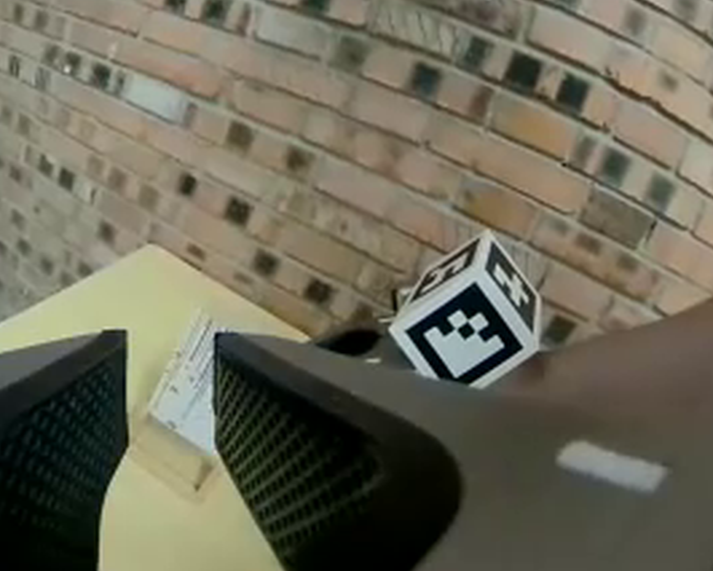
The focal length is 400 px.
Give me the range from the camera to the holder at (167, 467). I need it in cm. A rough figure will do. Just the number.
40

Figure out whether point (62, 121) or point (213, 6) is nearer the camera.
point (213, 6)

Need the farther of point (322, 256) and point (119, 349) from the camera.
point (322, 256)

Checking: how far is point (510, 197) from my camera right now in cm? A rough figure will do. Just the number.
61

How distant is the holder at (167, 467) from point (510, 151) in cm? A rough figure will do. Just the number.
57

